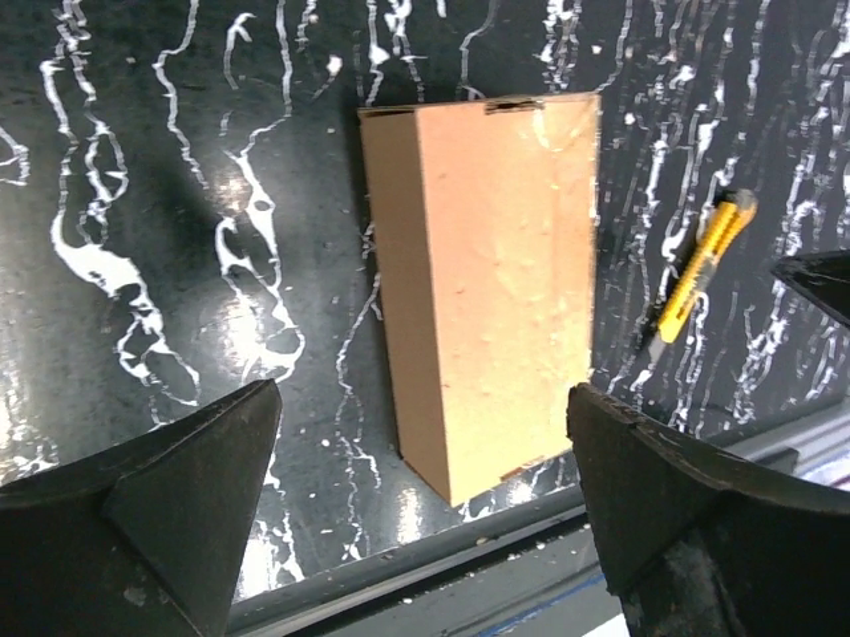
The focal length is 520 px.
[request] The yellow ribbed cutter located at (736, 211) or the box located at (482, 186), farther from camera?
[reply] The yellow ribbed cutter.
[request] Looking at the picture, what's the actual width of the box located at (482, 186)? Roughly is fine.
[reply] 0.10 meters.
